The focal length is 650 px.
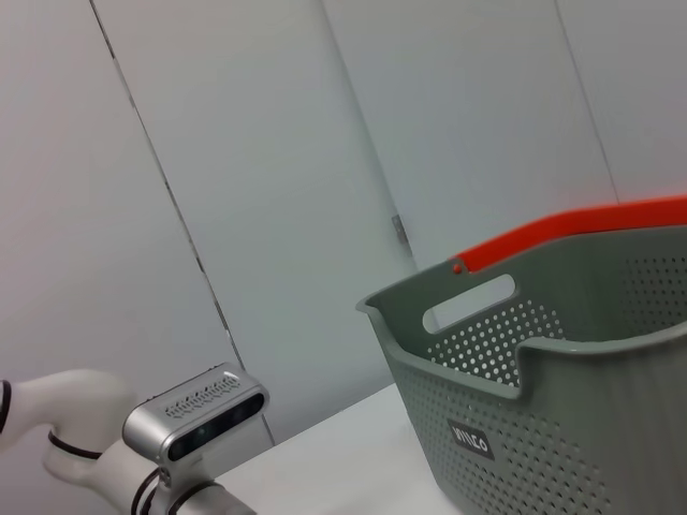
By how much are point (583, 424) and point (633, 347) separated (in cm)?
6.9

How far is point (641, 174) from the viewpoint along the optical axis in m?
0.59

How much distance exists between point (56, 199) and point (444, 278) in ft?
1.78

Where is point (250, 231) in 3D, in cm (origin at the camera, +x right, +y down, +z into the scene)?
(-14.4, -4.2, 93.8)

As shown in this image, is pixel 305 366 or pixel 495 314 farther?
pixel 305 366

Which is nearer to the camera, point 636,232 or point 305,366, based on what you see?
point 636,232

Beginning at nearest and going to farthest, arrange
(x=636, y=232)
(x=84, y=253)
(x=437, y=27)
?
(x=636, y=232), (x=437, y=27), (x=84, y=253)

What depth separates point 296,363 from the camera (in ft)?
3.16

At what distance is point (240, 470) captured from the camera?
2.808 feet

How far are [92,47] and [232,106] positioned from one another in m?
0.20

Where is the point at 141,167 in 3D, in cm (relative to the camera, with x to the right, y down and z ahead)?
(-28.7, -12.7, 89.8)

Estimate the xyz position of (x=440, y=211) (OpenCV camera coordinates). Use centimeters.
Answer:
(12.3, -6.5, 88.1)

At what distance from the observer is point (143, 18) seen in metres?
0.89

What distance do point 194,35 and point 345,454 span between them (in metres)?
0.60

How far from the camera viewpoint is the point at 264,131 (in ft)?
3.08

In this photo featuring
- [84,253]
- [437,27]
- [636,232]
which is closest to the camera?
[636,232]

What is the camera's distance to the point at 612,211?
601mm

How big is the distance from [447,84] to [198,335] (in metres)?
0.48

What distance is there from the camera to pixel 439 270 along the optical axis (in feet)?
2.13

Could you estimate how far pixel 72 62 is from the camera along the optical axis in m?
0.87

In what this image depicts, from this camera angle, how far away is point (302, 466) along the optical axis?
800 mm

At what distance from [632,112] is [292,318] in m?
0.55

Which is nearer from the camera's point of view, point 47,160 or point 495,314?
point 495,314
